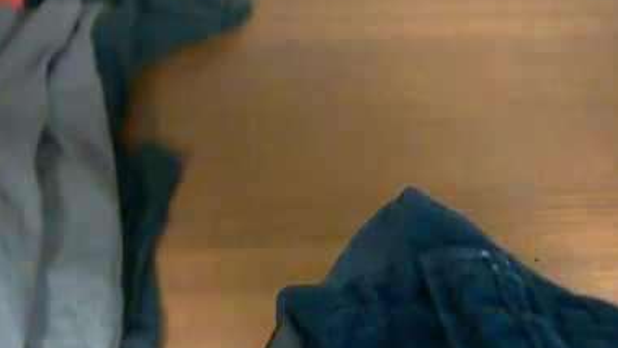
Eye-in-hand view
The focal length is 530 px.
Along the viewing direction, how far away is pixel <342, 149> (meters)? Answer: 0.640 m
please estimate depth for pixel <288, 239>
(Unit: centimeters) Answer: 58.9 cm
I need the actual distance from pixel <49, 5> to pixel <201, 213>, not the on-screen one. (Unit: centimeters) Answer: 29.9 cm
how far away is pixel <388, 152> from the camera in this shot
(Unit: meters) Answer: 0.642 m
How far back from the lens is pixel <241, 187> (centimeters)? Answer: 61.2 cm
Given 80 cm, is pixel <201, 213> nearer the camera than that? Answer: yes
